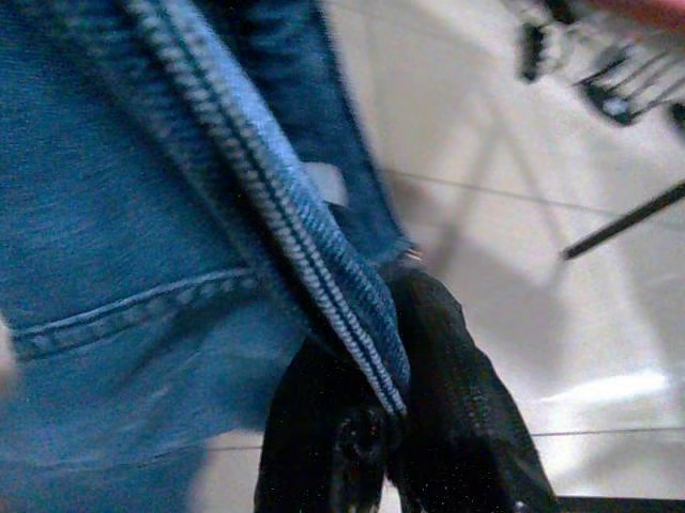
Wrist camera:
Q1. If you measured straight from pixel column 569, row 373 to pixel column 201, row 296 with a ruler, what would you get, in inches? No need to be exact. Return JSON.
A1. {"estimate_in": 38}

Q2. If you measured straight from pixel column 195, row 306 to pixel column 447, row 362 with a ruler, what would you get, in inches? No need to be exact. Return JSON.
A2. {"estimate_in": 3}

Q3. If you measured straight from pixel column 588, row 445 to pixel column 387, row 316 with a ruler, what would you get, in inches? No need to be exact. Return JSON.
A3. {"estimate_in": 39}

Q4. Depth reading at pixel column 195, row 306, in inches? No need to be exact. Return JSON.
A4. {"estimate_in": 4}

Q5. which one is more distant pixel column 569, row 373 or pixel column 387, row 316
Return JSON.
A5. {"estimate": "pixel column 569, row 373"}

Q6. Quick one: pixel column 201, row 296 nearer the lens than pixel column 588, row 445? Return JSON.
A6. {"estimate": true}

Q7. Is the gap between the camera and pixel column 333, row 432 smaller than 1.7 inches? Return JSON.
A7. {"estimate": false}

